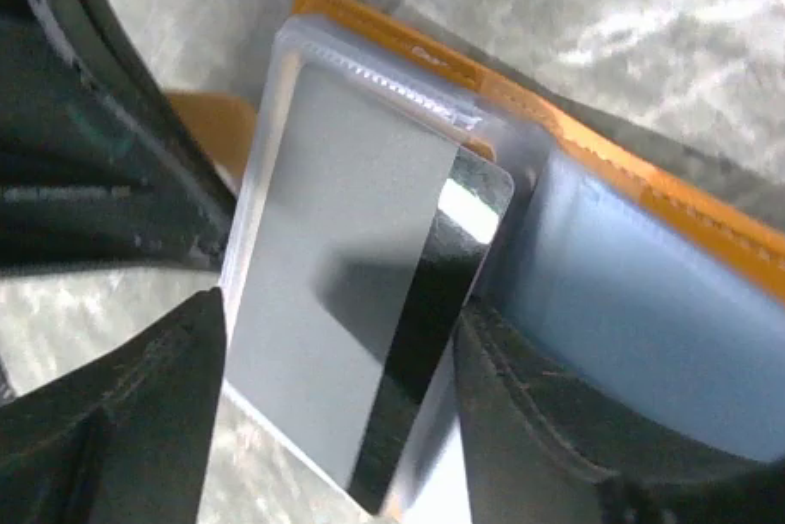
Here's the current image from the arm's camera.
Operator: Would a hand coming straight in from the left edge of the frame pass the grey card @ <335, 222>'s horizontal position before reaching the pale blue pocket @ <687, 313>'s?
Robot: Yes.
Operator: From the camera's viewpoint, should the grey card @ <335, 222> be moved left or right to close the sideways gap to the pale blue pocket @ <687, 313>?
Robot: Right.
